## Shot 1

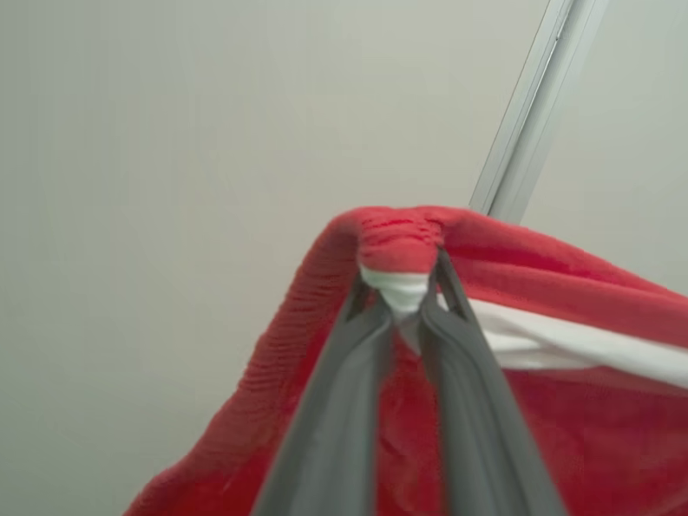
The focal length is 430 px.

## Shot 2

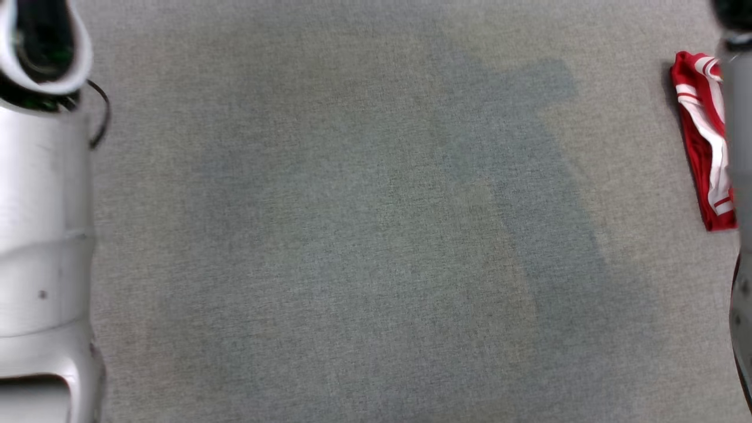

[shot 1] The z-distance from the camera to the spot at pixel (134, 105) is 378 millimetres.
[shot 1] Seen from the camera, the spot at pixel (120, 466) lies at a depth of 431 millimetres.
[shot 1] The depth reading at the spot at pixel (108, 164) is 385 millimetres.
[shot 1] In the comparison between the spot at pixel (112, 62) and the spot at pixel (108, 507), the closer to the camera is the spot at pixel (112, 62).
